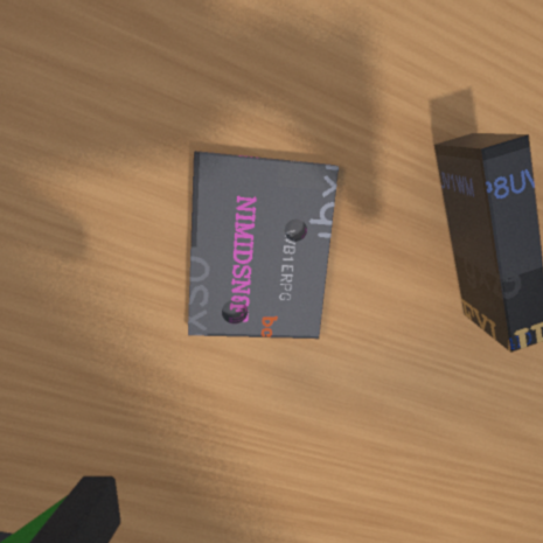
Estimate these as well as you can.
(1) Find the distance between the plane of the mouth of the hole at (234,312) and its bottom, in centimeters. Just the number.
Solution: 0.7
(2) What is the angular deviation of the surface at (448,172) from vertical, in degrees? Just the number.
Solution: 0
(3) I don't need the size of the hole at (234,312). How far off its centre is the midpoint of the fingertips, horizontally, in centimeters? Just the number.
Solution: 2.3
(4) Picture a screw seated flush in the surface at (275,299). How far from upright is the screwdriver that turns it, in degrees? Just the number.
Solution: 0
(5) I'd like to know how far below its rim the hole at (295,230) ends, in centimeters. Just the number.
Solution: 0.5
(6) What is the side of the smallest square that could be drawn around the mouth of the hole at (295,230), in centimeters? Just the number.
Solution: 1.0
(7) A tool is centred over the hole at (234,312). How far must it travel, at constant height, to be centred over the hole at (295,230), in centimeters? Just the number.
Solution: 4.4
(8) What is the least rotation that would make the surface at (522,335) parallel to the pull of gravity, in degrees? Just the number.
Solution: 90
